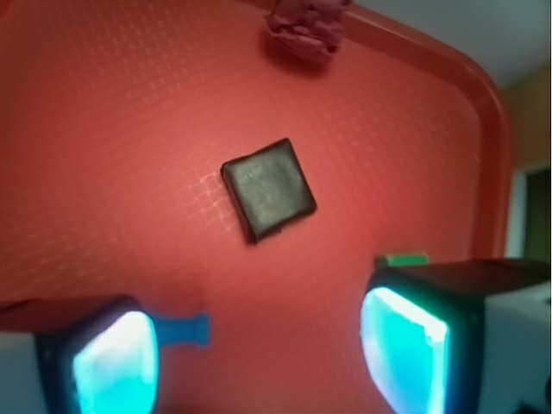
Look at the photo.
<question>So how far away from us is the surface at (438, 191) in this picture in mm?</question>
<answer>The surface at (438, 191) lies at roughly 208 mm from the camera.</answer>
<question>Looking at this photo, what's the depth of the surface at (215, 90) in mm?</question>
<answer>From the viewpoint of this photo, the surface at (215, 90) is 197 mm away.</answer>
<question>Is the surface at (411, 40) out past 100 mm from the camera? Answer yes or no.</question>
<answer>yes</answer>
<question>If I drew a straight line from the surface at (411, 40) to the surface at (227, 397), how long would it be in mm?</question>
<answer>A straight line from the surface at (411, 40) to the surface at (227, 397) would be 283 mm long.</answer>
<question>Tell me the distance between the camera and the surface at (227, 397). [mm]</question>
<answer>Along the camera's viewing axis, the surface at (227, 397) is 167 mm out.</answer>
